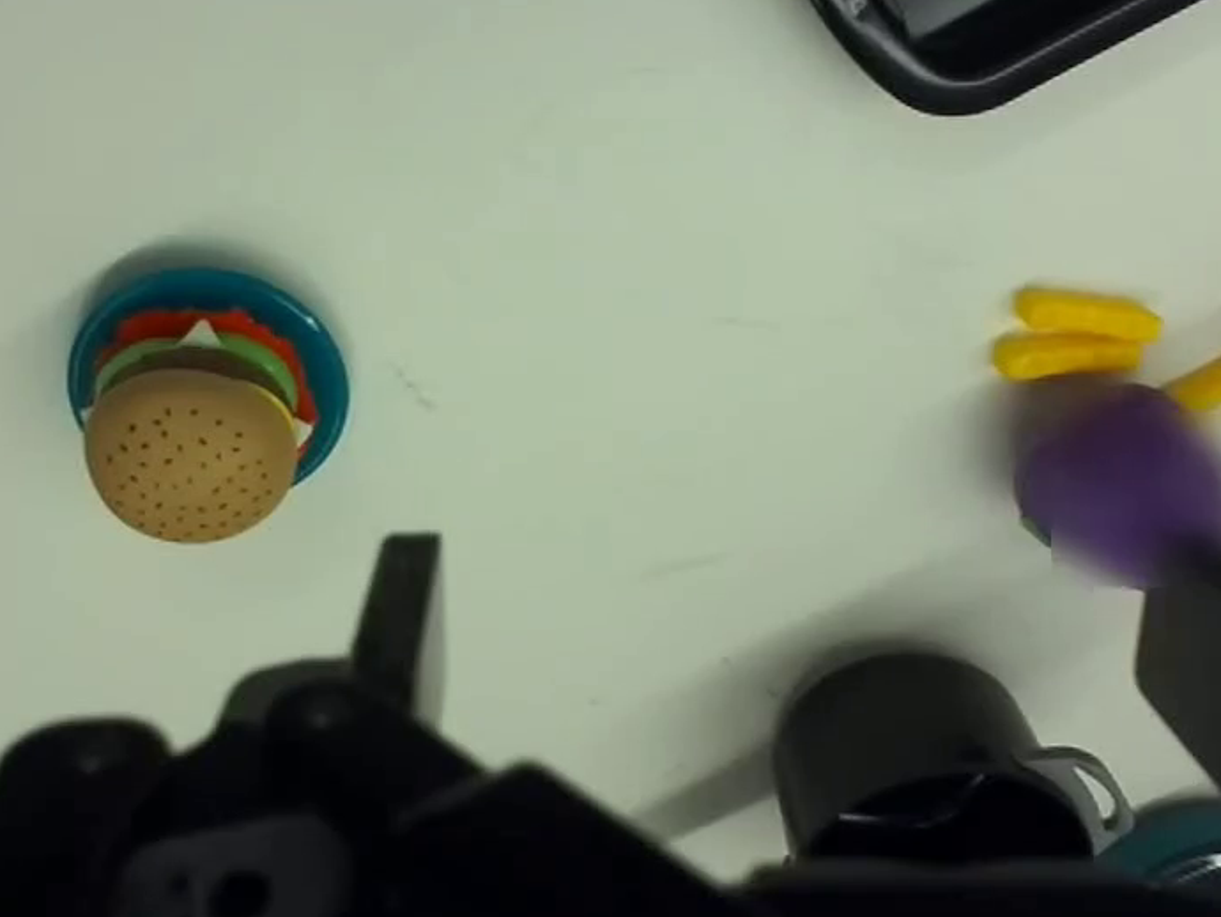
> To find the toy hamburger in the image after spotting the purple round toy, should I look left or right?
left
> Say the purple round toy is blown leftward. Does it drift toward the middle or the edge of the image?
the middle
